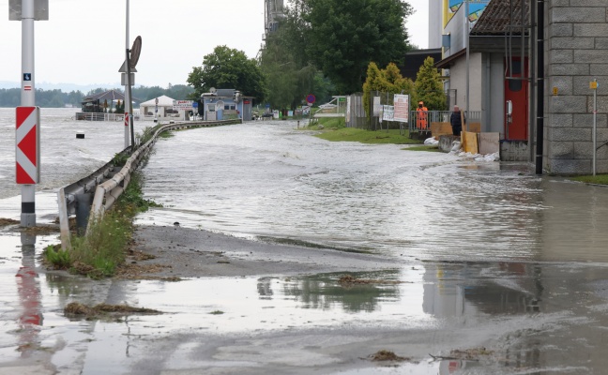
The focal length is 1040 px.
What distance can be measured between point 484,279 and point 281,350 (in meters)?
3.83

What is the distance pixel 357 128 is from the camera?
65.2 meters

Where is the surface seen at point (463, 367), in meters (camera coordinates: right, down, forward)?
(0.94, 1.07, 6.12)

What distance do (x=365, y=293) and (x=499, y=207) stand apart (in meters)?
10.5

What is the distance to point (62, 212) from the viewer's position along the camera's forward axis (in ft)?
35.6

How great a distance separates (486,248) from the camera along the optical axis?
12930 millimetres

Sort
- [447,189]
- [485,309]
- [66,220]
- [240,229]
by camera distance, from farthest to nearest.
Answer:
[447,189] > [240,229] > [66,220] > [485,309]

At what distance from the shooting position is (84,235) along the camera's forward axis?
1095 centimetres

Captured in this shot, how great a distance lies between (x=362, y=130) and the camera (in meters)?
60.6

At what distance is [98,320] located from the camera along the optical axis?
7.41 metres

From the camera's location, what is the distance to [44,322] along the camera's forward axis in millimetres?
7336

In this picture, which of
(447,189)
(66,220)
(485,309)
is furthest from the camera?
(447,189)

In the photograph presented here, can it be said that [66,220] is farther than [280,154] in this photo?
No

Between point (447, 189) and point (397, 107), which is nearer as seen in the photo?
point (447, 189)

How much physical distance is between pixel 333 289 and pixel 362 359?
113 inches

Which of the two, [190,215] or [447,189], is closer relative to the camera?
[190,215]

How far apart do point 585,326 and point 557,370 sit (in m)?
1.47

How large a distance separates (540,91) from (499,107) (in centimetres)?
1548

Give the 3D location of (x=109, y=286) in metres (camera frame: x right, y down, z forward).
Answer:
(-1.69, 0.86, 8.98)

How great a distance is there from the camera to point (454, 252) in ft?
40.9

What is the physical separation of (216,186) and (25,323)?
16.9 metres

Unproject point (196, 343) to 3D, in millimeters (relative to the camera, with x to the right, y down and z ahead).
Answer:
(-694, 1009, 6691)

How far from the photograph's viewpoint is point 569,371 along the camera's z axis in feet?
19.8
